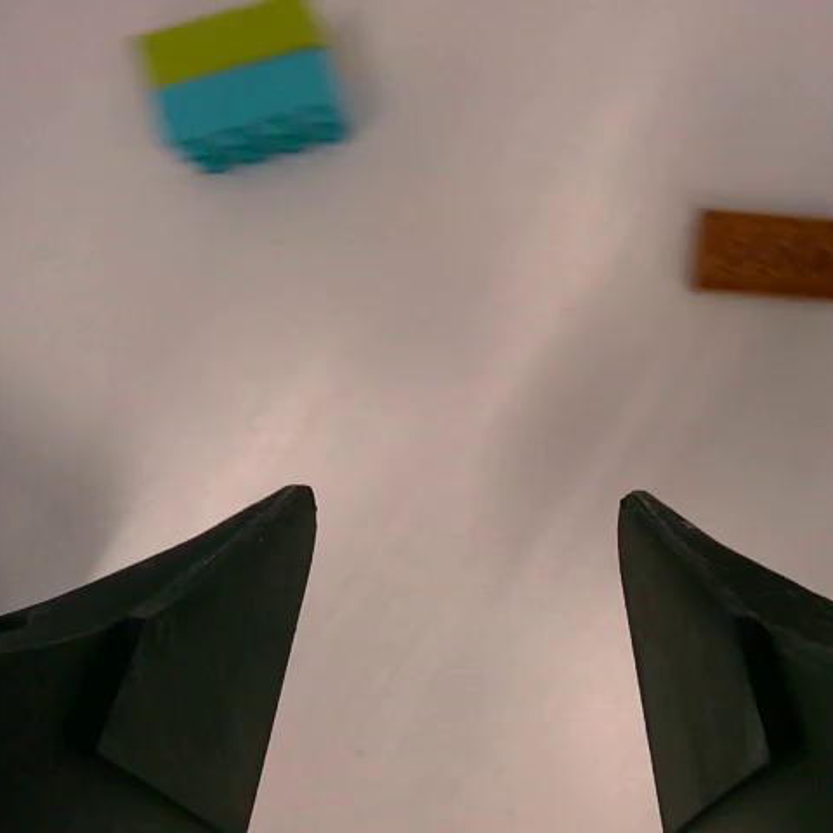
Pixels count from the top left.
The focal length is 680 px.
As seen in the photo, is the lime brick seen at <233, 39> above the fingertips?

Yes.

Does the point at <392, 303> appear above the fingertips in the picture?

Yes.

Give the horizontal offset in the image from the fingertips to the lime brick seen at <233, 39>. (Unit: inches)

Roughly 3.3 inches to the left.

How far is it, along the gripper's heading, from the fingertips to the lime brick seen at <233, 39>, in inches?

Approximately 6.9 inches.

